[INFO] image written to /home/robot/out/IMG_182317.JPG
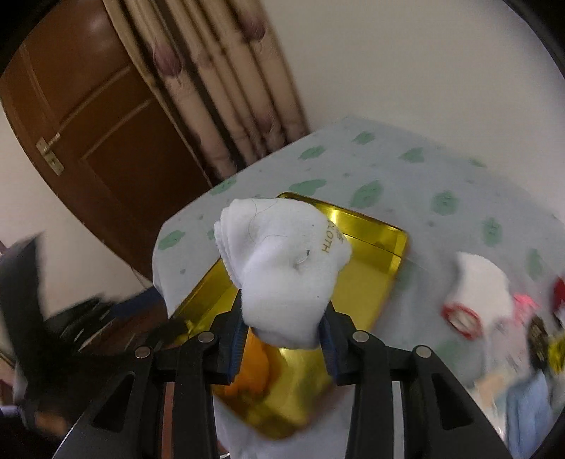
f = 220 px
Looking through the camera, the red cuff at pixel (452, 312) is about 163 mm away.
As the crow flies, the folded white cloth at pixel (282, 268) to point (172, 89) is 675 mm.
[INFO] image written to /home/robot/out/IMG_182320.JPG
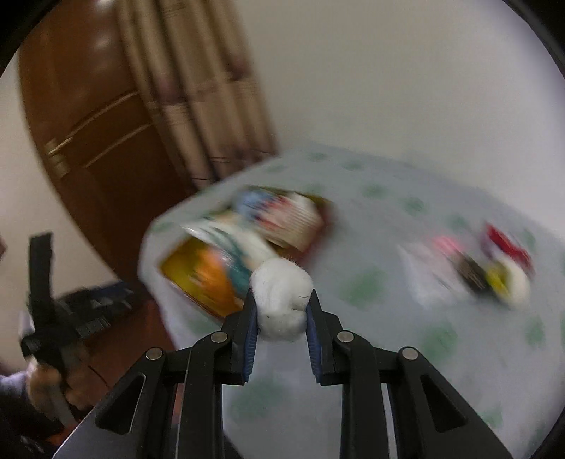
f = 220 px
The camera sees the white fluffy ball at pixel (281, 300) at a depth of 101 mm.
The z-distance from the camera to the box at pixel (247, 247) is 262 mm.
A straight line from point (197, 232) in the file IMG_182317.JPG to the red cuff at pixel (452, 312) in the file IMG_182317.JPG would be 368 mm long.
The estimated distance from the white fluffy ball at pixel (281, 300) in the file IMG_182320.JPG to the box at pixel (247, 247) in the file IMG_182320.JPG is 167 mm.
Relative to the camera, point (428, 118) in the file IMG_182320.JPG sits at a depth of 348 mm.
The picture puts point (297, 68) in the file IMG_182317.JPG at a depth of 551 mm.
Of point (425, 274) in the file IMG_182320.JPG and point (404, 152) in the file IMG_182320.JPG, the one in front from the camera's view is point (425, 274) in the file IMG_182320.JPG.
